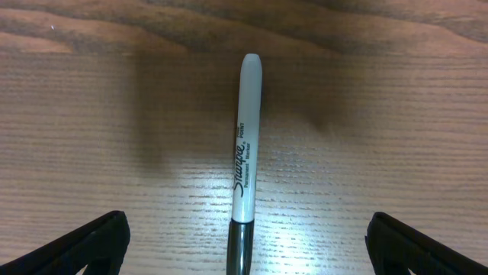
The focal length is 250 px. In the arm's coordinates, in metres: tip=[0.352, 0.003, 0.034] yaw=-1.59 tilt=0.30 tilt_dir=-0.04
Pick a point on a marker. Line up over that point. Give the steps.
Marker: pixel (241, 228)
Going straight down, the gripper lands at: (243, 192)
Offset right in the image: about -0.001 m
Offset up in the image: about -0.021 m
Image right, in the arm's axes = (cos(yaw), sin(yaw)) = (cos(-1.59), sin(-1.59)) = (-0.019, -1.000)
Image up, in the arm's axes = (-sin(yaw), cos(yaw)) = (1.000, -0.019)
Move = offset right * image right + offset up * image up = -0.001 * (-0.019, -1.000) + (-0.021) * (1.000, -0.019) = (-0.021, 0.001) m
Goal = tip + move = (0.352, 0.003) + (-0.021, 0.001) = (0.331, 0.004) m
Length of the move = sqrt((-0.021)^2 + 0.001^2) = 0.021 m
Lined up to begin with (within 0.02 m)? 0.021 >= 0.02, so no
